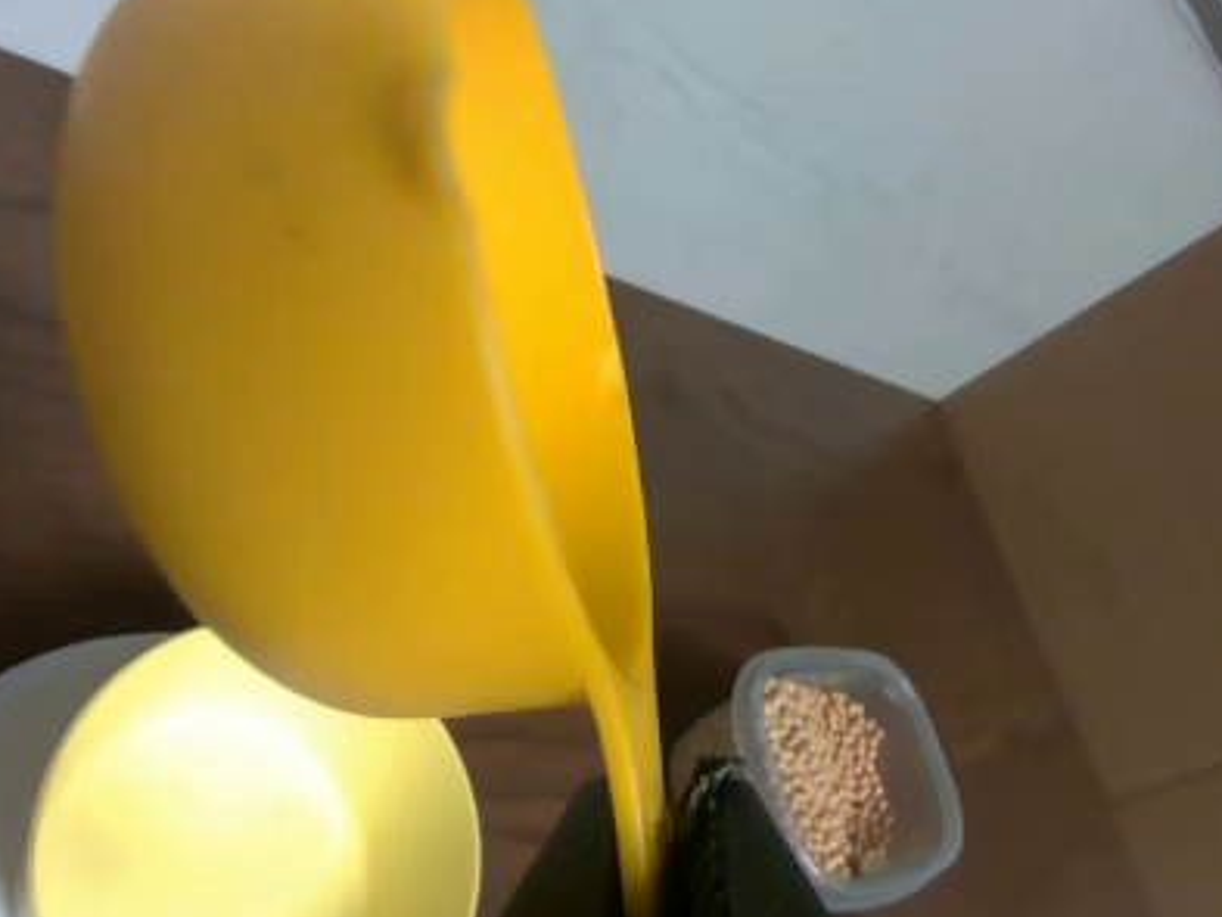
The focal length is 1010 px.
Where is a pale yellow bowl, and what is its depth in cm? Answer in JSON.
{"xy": [253, 834], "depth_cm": 29.1}
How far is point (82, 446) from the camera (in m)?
0.351
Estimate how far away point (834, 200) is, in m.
0.689
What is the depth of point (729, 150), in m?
0.610
